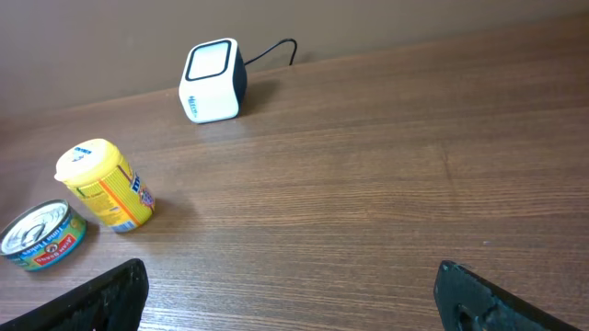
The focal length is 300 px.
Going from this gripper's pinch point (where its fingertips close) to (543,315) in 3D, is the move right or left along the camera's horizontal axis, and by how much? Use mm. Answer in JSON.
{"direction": "right", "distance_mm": 52}

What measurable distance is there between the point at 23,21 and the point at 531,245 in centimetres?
89.5

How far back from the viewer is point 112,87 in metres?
0.684

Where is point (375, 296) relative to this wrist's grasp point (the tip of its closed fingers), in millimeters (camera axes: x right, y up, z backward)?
(59, -59, -116)

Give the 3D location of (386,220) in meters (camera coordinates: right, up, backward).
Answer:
(0.081, -0.048, -0.258)

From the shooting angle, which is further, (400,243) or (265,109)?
(265,109)

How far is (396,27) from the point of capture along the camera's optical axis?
1.718 ft

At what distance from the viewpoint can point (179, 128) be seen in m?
0.489

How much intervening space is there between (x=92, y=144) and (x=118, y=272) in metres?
0.264

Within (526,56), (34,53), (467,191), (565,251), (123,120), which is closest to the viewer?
(565,251)

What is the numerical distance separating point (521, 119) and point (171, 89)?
0.606 meters

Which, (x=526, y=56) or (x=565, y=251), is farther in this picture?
(x=526, y=56)

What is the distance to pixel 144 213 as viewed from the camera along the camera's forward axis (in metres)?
0.324

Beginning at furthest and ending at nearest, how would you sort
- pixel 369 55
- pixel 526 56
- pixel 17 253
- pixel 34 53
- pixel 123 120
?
pixel 34 53, pixel 123 120, pixel 369 55, pixel 526 56, pixel 17 253

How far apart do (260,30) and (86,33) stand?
365 millimetres

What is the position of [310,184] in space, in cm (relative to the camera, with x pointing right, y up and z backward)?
(2.0, -2.1, -31.4)

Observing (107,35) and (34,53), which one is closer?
(107,35)

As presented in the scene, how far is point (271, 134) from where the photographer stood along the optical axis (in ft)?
1.326

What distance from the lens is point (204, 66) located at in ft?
1.515

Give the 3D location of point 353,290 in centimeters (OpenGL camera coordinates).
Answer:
(4.6, -9.2, -21.8)

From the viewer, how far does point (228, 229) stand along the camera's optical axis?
293 mm

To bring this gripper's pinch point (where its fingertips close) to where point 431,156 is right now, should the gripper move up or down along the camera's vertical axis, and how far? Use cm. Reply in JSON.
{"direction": "up", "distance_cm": 4.3}

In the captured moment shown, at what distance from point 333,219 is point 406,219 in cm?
6.2

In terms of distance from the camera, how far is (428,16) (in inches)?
19.87

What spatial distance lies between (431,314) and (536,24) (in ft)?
1.688

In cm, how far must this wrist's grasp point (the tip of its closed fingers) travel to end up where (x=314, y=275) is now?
15.0

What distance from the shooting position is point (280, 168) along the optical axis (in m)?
0.346
